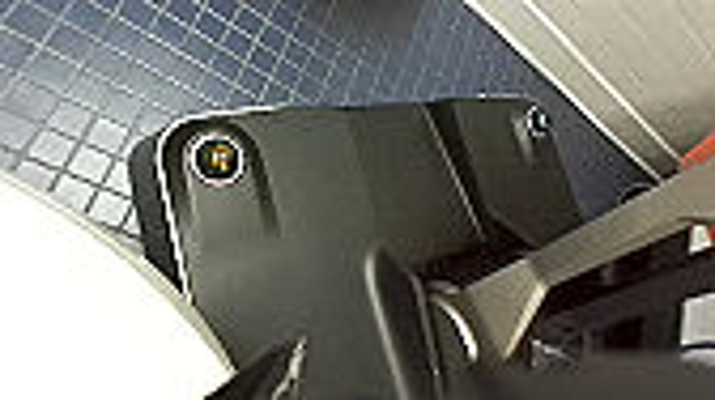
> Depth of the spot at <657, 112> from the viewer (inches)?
47.8 inches
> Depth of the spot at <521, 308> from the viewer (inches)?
15.2 inches
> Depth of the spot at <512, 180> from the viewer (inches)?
23.2 inches
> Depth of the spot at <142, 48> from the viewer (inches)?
24.7 inches
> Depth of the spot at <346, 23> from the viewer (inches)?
32.7 inches
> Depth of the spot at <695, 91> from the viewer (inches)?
43.3 inches
